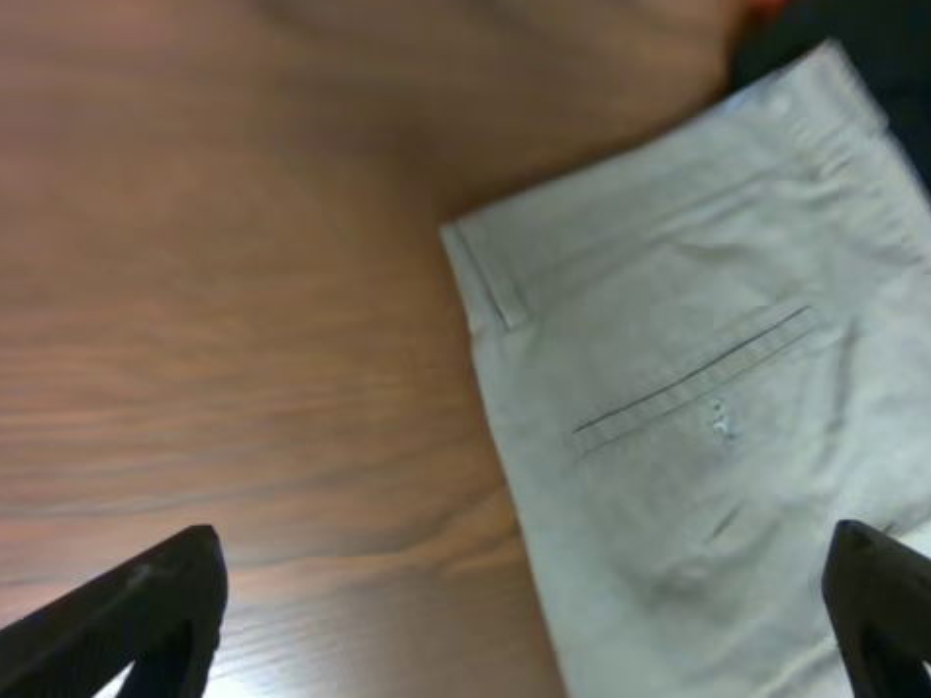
(1) Quick check: fingertips to the khaki shorts at (749, 375), along the approach axis, how far? (Unit: cm) Write numbers in words.
Solution: nineteen centimetres
(2) Is the tool tip left of the khaki shorts at (749, 375)? Write 1 for yes and 0 for no.
Solution: 1
